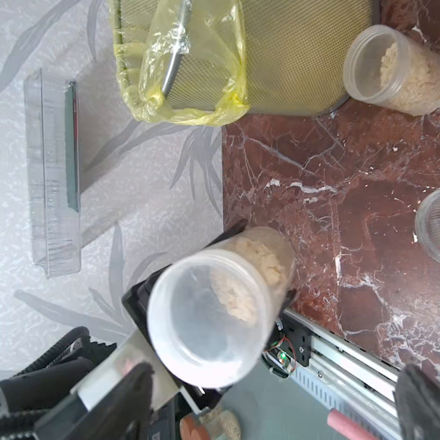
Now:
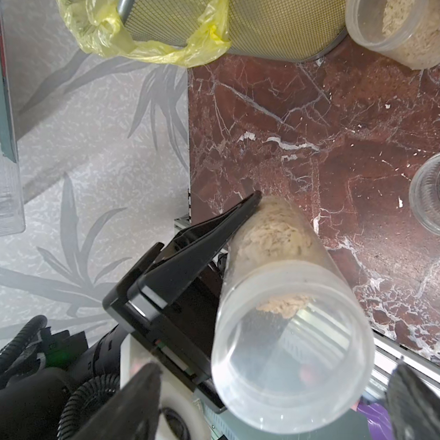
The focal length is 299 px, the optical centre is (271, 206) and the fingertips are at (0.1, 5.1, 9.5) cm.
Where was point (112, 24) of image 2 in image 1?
[157, 99]
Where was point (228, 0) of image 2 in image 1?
[246, 73]
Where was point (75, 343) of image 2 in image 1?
[107, 351]
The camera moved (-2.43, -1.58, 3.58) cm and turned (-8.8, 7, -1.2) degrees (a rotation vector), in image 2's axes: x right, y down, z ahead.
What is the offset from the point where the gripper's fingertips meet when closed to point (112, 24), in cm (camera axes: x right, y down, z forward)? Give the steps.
In image 1: (157, 99)
Lens distortion: small
With the camera's turn undone = (157, 99) rotated by (8.8, -7, 1.2) degrees = (105, 32)
Parallax in y = 32 − 24 = 8 px, too small to triangulate
Depth ≈ 22.2 cm
Right of the camera ≈ -11.8 cm
Down from the camera ≈ -12.6 cm
From the fingertips = (right, down, depth) − fingertips = (-11.8, -12.6, 22.2) − (0.1, 5.1, 9.5) = (-11.9, -17.7, 12.7) cm
If I closed now, would that point be between the fingertips? no
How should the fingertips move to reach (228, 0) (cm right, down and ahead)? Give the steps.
In image 1: (246, 73)
Lens distortion: small
With the camera's turn undone = (246, 73) rotated by (8.8, -7, 1.2) degrees = (208, 9)
Parallax in x = 208 − 228 = -20 px
Pixels from centre = 208 − 271 = -63 px
Depth = (focal length × move right − pixels from centre × move ahead) / parallax = (299 × (-2.43) − (-63) × 3.58) / (-20) = (-726.57 − (-225.54)) / (-20) = -501.03 / (-20) = 25.1 cm
Right of the camera ≈ -3.6 cm
Down from the camera ≈ -16.2 cm
From the fingertips = (right, down, depth) − fingertips = (-3.6, -16.2, 25.1) − (0.1, 5.1, 9.5) = (-3.7, -21.3, 15.6) cm
If I closed now, would that point be between the fingertips? no
